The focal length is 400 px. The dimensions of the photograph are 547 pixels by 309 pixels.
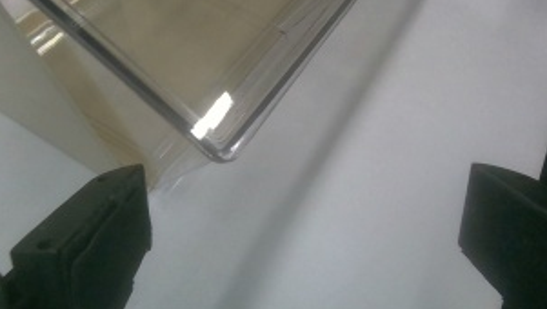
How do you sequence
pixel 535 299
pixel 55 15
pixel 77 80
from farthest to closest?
pixel 77 80 > pixel 55 15 > pixel 535 299

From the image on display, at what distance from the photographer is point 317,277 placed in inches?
7.30

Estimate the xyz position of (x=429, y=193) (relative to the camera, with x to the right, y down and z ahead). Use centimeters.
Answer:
(8.5, 2.1, 21.5)

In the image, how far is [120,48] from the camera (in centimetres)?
23.7

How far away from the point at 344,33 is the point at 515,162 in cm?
13.3

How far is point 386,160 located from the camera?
0.222 meters

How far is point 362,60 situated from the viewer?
0.260 m

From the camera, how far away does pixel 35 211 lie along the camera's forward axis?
189mm

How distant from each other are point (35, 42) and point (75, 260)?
0.212m

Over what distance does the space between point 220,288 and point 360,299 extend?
6.5 centimetres

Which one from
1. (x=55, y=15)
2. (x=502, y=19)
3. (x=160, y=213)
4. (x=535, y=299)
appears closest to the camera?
(x=535, y=299)

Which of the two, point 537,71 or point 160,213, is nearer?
point 160,213

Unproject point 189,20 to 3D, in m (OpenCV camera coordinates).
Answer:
(-0.054, -0.086, 0.255)

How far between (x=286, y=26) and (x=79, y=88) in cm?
13.6

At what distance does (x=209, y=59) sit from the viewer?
0.797 ft

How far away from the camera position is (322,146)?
0.223 m

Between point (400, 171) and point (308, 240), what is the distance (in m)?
0.068

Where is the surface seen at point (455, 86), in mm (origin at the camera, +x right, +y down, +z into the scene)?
(118, -44, 257)

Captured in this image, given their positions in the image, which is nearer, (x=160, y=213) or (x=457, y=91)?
(x=160, y=213)

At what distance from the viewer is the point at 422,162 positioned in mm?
225

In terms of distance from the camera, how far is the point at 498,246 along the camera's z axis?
6.7 cm

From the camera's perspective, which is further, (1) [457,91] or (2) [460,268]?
(1) [457,91]

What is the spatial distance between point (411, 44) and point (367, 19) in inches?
1.39
